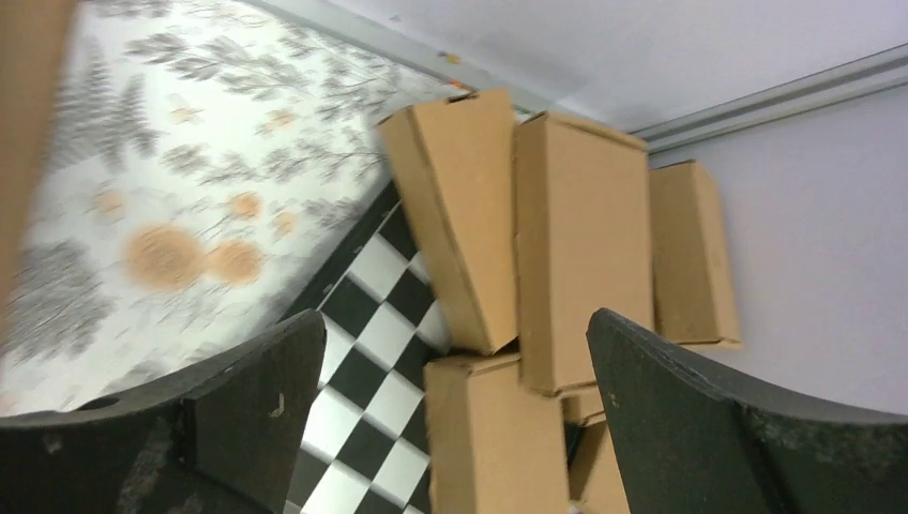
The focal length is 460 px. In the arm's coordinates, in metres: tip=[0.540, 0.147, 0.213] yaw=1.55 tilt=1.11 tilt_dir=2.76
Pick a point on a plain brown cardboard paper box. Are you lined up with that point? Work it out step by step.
Plain brown cardboard paper box: pixel (585, 268)
Where the gripper would land if it went straight down: (283, 319)
Gap right in the image ≈ 0.189 m
Gap up in the image ≈ 0.037 m
Image right, in the arm's axes = (cos(yaw), sin(yaw)) = (cos(1.55), sin(1.55)) = (0.021, 1.000)
Image up, in the arm's axes = (-sin(yaw), cos(yaw)) = (-1.000, 0.021)
Move = gap right × image right + gap up × image up = 0.189 × (0.021, 1.000) + 0.037 × (-1.000, 0.021) = (-0.033, 0.190) m
Target = tip + move = (0.540, 0.147) + (-0.033, 0.190) = (0.507, 0.337) m
Length of the move = √((-0.033)² + 0.190²) = 0.193 m
Lined up (within 0.02 m)? 0.193 ≥ 0.02, so no
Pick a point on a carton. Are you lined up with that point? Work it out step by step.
Carton: pixel (35, 34)
Where the gripper would land if it went straight down: (283, 319)
Gap right in the image ≈ -0.136 m
Gap up in the image ≈ 0.145 m
Image right, in the arm's axes = (cos(yaw), sin(yaw)) = (cos(1.55), sin(1.55)) = (0.021, 1.000)
Image up, in the arm's axes = (-sin(yaw), cos(yaw)) = (-1.000, 0.021)
Move = gap right × image right + gap up × image up = -0.136 × (0.021, 1.000) + 0.145 × (-1.000, 0.021) = (-0.148, -0.133) m
Target = tip + move = (0.540, 0.147) + (-0.148, -0.133) = (0.392, 0.014) m
Length of the move = √((-0.148)² + (-0.133)²) = 0.199 m
Lined up (within 0.02 m)? 0.199 ≥ 0.02, so no
